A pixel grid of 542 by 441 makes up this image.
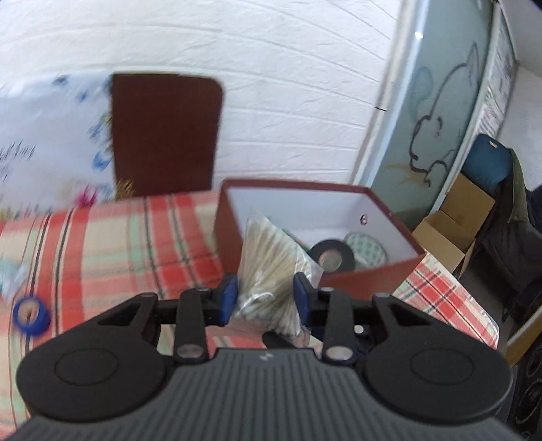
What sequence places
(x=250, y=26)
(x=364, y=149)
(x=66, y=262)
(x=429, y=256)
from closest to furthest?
(x=66, y=262) < (x=250, y=26) < (x=429, y=256) < (x=364, y=149)

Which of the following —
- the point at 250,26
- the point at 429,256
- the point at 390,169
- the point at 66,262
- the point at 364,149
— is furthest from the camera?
the point at 390,169

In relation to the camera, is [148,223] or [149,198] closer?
[148,223]

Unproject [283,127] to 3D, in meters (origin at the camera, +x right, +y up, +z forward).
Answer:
(0.043, 0.212, 0.559)

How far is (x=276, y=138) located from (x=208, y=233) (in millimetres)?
291

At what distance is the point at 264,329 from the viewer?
145mm

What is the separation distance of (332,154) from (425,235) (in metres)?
0.768

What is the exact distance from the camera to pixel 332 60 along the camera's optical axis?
0.504 m

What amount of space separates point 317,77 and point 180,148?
352 millimetres

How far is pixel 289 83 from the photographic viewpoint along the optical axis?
0.497m

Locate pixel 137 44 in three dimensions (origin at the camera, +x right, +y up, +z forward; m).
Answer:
(-0.213, 0.293, 0.309)

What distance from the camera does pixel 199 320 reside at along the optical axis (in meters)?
0.075

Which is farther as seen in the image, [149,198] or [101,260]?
[149,198]

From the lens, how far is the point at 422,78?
0.645 m

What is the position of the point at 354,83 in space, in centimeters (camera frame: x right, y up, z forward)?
(24.0, 36.0, 57.4)

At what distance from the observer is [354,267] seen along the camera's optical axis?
0.353 meters

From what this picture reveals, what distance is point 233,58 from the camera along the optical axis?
0.409 metres

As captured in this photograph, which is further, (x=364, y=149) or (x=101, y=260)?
(x=364, y=149)

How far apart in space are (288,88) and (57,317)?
1.936 feet

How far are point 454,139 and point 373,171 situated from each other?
0.755 meters

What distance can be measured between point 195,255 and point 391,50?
753mm

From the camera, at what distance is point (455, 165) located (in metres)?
1.160

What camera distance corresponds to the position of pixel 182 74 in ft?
1.222
